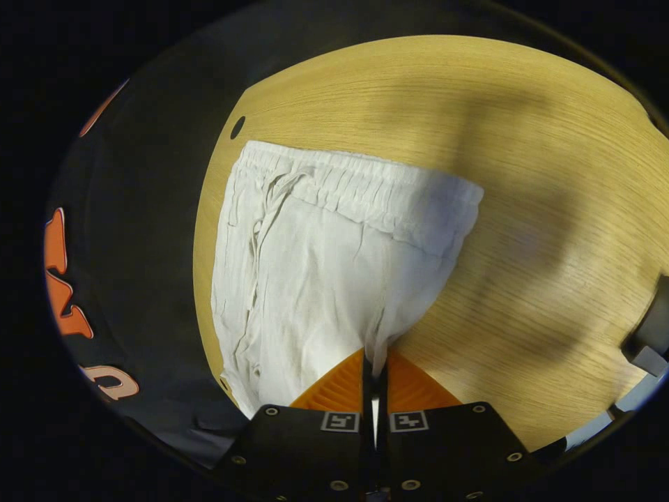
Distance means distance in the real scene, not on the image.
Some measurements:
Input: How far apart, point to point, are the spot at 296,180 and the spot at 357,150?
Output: 2.3in
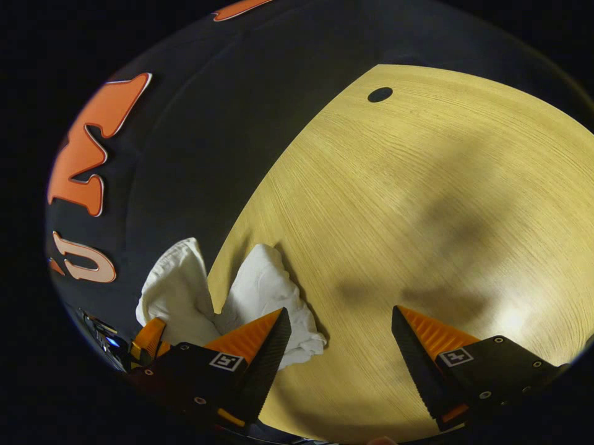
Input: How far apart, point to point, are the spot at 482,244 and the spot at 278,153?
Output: 17.8in
